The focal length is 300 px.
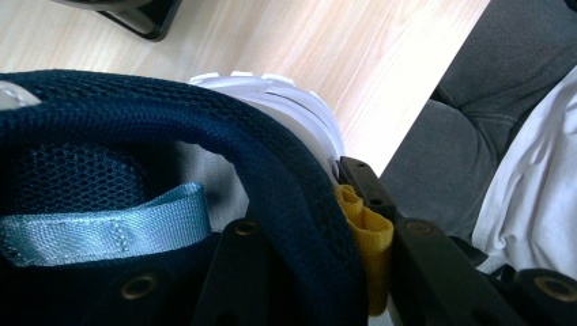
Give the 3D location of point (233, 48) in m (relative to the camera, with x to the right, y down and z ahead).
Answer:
(-0.052, -0.107, 0.274)

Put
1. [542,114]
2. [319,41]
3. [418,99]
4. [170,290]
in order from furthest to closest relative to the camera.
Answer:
[542,114] > [418,99] > [319,41] > [170,290]

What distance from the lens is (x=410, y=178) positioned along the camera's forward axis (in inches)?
16.66

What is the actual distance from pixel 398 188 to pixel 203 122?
40.2 cm

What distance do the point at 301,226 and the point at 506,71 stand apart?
1.629ft

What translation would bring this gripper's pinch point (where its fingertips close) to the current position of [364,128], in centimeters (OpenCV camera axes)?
(6.9, -4.4, 19.6)

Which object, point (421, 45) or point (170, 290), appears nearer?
point (170, 290)

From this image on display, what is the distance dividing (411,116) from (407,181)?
0.14 metres

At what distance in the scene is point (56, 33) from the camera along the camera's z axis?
0.25 meters

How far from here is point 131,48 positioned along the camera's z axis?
0.26 metres

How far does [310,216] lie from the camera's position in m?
0.07

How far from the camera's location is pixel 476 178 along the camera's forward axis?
1.363 ft

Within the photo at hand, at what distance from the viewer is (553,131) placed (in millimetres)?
369

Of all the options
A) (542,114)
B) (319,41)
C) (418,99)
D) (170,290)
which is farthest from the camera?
(542,114)

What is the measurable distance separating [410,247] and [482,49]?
47.2cm

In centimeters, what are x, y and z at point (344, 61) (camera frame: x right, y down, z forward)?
(5.5, -10.0, 29.1)

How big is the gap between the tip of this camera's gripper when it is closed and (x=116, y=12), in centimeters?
18.0

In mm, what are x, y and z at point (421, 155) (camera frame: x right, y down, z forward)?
(188, -11, 420)

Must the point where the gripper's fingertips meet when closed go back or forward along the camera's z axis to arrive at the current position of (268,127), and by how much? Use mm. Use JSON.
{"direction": "back", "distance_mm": 39}

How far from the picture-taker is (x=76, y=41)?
9.96 inches

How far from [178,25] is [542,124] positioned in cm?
46.1

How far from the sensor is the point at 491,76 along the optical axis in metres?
0.43

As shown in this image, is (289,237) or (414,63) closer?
(289,237)

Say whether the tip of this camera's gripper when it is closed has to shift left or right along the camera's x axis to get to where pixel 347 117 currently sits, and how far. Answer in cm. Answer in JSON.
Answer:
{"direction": "right", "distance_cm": 5.1}

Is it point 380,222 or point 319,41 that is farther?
point 319,41

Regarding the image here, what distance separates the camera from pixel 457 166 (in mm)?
417

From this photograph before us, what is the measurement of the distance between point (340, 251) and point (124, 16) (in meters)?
0.22
